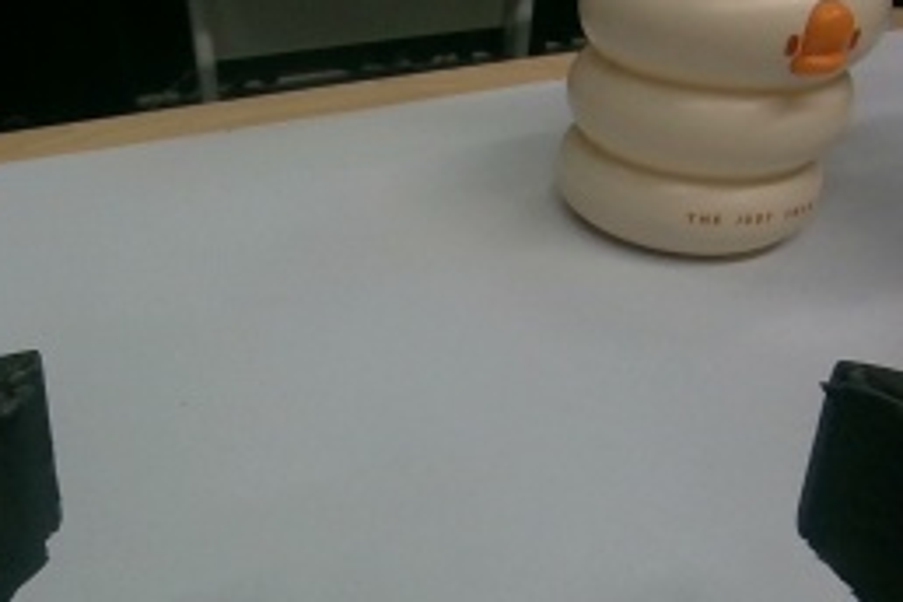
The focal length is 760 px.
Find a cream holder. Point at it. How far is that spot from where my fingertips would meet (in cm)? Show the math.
Where the fingertips would meet: at (426, 401), depth ≈ 11.2 cm
Cream holder: at (708, 82), depth ≈ 24.9 cm
Forward = object depth - fingertip depth = 24.9 - 11.2 = 13.7 cm
Right of the fingertips ≈ 10.7 cm
Down from the fingertips ≈ -9.7 cm
Distance = √(forward² + right² + down²) = √(13.7² + 10.7² + (-9.7)²) = 19.9 cm
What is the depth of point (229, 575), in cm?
18.3
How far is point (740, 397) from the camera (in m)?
0.23
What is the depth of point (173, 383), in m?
0.24
